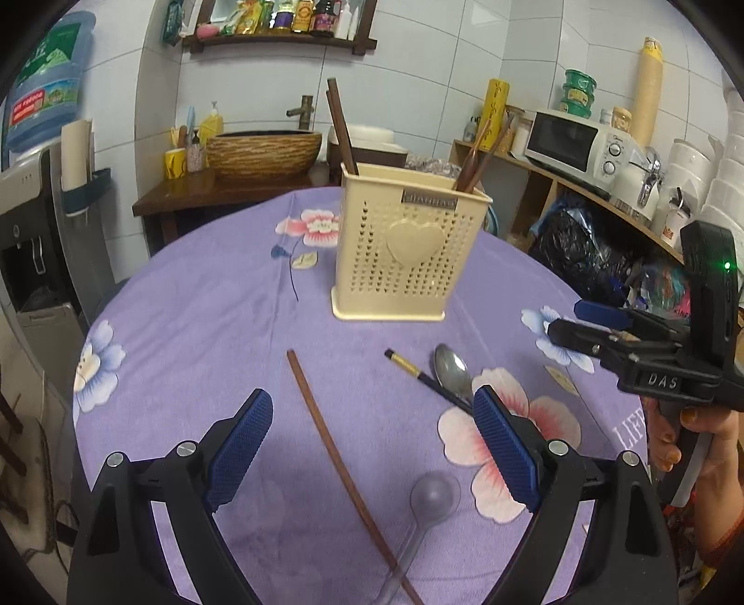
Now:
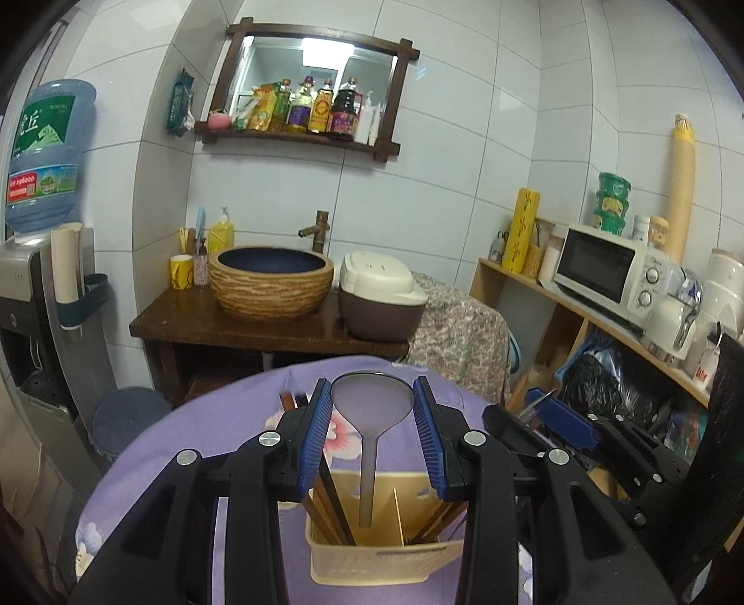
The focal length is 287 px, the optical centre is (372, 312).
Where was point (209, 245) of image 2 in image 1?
[201, 135]
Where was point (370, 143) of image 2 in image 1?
[349, 38]
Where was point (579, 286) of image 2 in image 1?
[547, 158]
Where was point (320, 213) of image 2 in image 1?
[304, 97]
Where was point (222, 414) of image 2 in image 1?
[237, 224]
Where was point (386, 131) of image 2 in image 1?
[364, 29]
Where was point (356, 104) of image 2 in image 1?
[336, 8]
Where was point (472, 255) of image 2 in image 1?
[447, 136]
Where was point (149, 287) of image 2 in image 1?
[147, 178]
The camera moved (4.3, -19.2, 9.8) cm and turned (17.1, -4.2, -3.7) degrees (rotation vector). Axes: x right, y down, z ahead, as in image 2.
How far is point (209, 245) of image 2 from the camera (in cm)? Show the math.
Match in image 1: (201, 135)
Lens distortion: too large to triangulate
Depth: about 89.3 cm
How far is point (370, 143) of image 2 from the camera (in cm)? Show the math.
Match in image 1: (349, 38)
Lens distortion: too large to triangulate
Depth: about 89.8 cm
